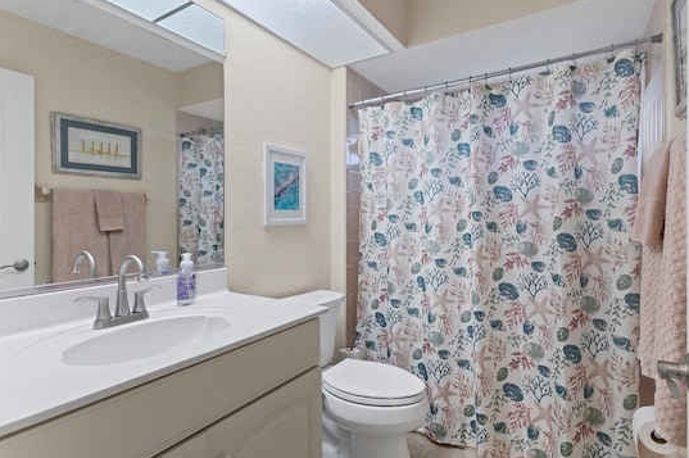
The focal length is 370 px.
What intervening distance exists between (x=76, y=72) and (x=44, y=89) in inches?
4.3

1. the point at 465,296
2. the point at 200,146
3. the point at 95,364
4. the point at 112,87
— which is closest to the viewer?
the point at 95,364

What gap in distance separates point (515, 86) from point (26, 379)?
1951 mm

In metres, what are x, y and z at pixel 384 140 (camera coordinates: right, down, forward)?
(0.23, -0.51, 2.07)

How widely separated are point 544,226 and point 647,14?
1.03m

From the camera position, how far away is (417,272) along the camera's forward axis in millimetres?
1990

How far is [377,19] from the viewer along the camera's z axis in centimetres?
166

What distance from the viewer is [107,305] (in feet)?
3.57

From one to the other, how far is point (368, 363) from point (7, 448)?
1.38 m

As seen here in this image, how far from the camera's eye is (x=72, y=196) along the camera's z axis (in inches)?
45.0

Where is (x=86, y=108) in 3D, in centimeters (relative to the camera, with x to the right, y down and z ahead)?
(-80, -38, 116)

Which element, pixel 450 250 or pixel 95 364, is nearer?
pixel 95 364

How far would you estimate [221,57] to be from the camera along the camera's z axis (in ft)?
5.06

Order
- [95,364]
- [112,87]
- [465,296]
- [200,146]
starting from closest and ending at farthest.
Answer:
[95,364]
[112,87]
[200,146]
[465,296]

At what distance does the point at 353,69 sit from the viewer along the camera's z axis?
7.14ft

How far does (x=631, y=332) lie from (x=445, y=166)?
1069 millimetres

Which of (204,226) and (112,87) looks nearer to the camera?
(112,87)

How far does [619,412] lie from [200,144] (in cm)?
204

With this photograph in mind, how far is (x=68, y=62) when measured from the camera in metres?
1.12

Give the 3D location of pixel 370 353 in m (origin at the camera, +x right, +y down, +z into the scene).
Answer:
(0.15, 0.73, 2.16)

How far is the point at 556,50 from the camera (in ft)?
6.20

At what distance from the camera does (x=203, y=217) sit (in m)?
1.52

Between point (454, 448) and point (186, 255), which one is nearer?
point (186, 255)
